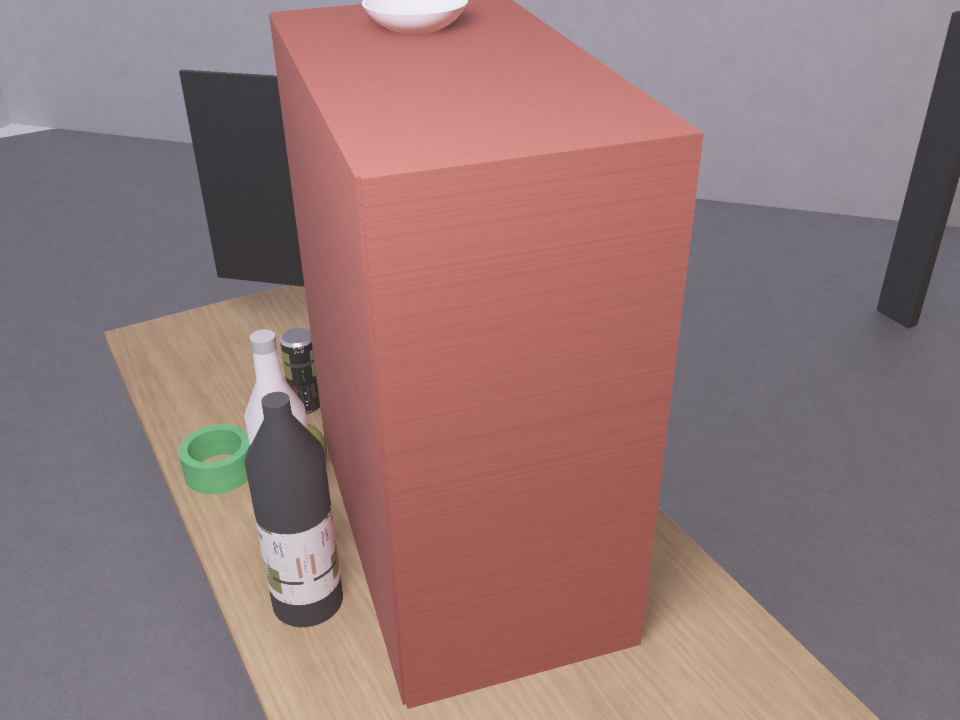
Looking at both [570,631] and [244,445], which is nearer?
[570,631]

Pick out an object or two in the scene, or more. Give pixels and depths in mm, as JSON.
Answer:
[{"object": "bottle", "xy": [294, 516], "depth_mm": 1064}]

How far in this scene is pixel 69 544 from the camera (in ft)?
8.21

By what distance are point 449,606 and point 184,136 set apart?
4351 mm

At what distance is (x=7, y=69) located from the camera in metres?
4.95

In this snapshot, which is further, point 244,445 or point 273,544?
point 244,445

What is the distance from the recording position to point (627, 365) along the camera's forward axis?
35.19 inches

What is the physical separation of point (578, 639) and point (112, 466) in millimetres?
2038

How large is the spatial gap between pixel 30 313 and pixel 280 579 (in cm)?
277.6

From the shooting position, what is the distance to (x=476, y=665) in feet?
3.49

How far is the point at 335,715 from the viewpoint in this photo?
106.1 cm

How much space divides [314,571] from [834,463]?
201.6 cm

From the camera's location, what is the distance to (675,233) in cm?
82.9

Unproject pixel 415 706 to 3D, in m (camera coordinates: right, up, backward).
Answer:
(-0.072, -0.387, -1.068)

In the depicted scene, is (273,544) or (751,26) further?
(751,26)

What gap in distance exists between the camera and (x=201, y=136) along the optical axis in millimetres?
1449

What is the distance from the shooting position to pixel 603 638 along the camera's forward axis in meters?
1.11

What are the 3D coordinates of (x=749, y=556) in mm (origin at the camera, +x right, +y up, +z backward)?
(686, -500, -2437)
